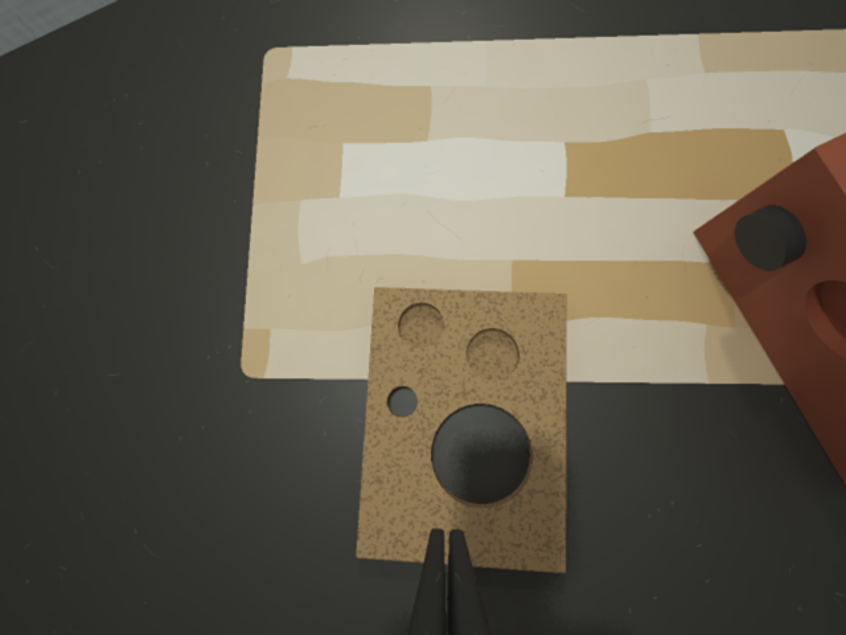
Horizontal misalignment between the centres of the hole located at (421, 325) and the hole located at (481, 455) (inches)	3
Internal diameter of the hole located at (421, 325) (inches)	1
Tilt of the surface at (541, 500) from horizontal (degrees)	0
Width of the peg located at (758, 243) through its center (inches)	1
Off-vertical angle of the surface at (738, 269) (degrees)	0
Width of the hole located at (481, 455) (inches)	2
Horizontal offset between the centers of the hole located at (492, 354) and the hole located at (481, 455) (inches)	2
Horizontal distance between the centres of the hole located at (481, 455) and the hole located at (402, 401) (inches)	2
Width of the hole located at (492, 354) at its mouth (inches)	1
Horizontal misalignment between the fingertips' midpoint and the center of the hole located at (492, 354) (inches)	2
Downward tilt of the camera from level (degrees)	80
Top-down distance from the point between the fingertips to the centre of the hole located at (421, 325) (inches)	3
